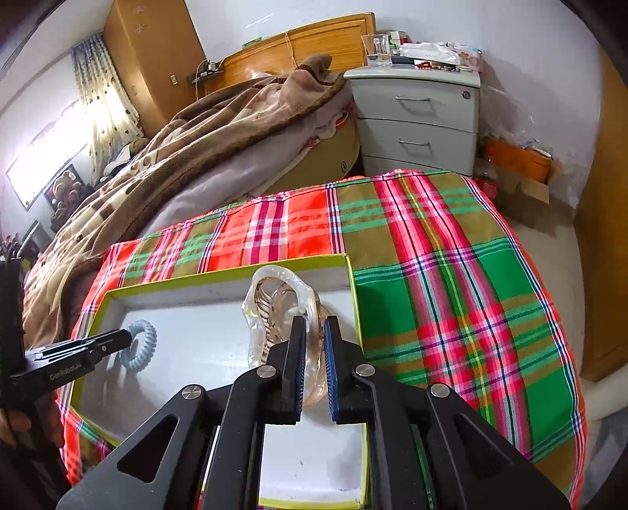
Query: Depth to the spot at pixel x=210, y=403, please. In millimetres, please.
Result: about 65 millimetres
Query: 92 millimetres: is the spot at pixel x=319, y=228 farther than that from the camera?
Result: yes
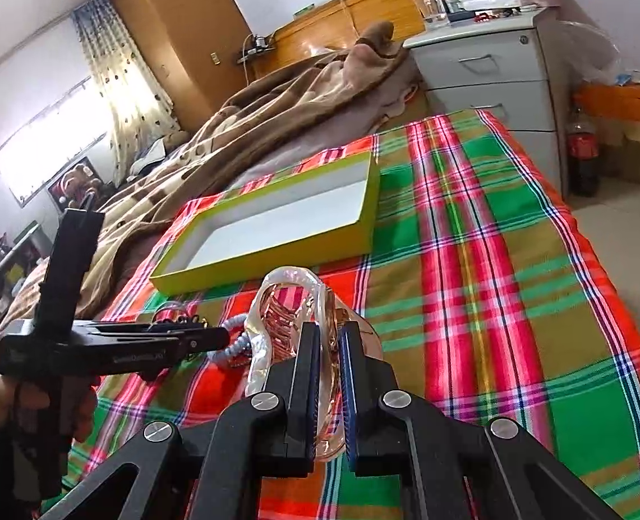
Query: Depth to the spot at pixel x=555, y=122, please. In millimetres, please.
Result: about 697 millimetres
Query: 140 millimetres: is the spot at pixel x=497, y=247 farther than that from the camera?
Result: yes
